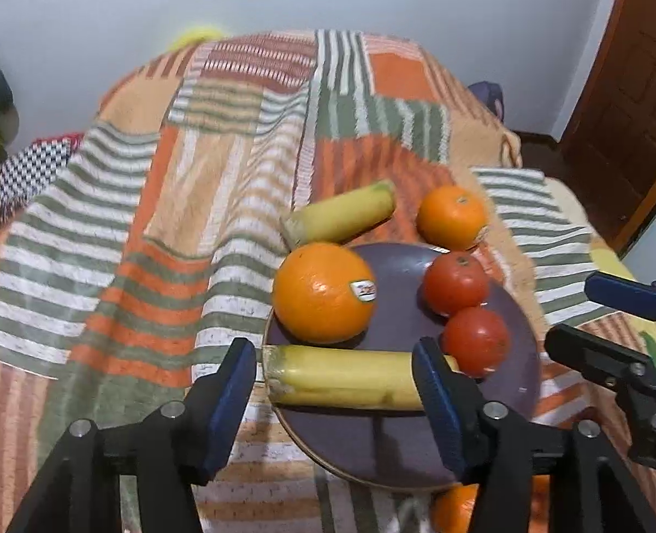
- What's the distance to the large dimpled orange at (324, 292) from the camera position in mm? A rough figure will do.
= 189
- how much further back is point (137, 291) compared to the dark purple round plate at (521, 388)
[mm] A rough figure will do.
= 31
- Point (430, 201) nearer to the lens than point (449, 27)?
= Yes
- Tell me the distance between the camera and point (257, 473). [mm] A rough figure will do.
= 158
